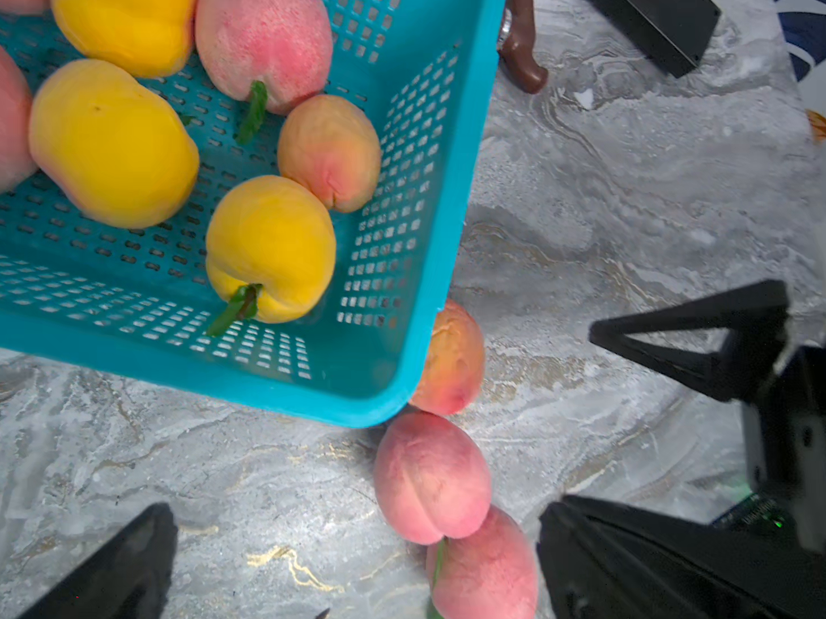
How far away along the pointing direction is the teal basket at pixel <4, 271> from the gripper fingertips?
4.8 in
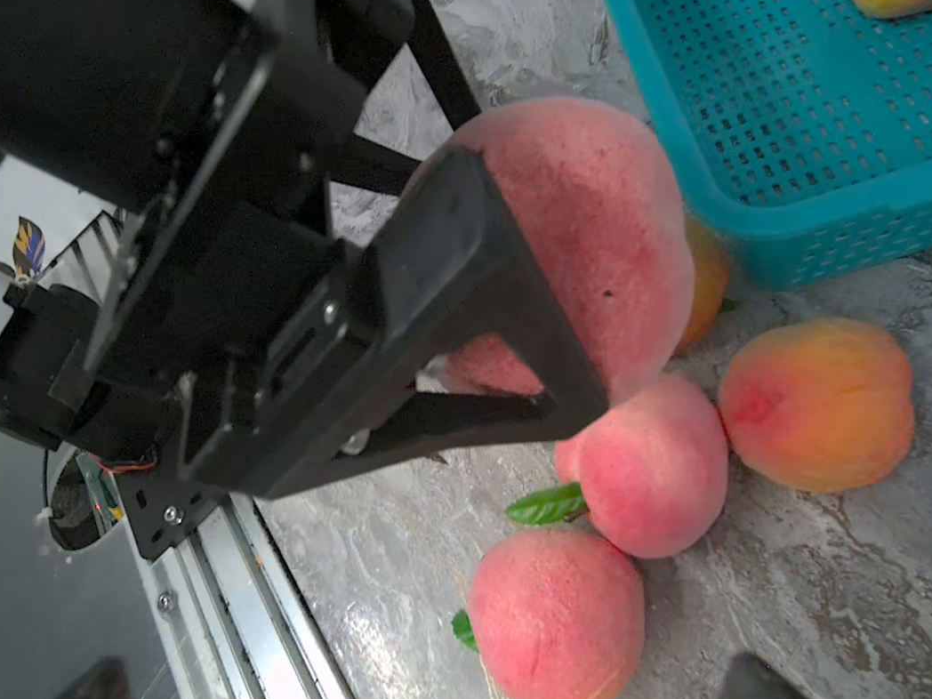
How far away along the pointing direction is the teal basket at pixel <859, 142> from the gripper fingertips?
11.8 in
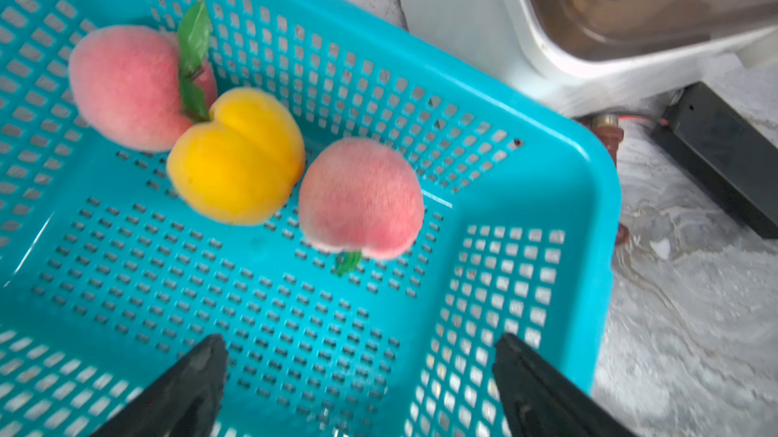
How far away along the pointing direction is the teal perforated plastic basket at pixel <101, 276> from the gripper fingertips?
3.5 in
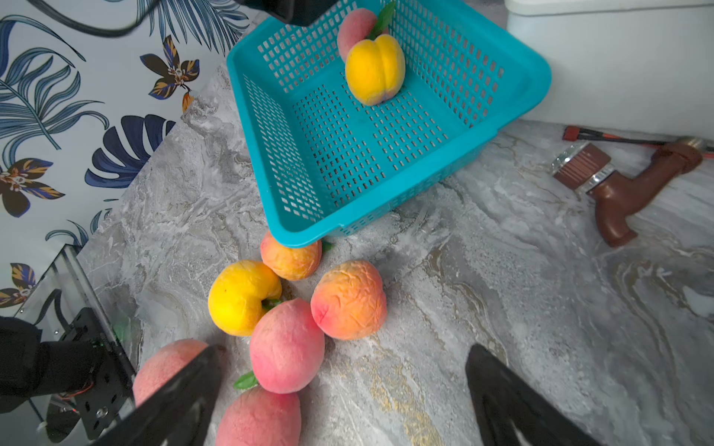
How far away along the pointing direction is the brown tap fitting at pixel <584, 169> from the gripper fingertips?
6.1 in
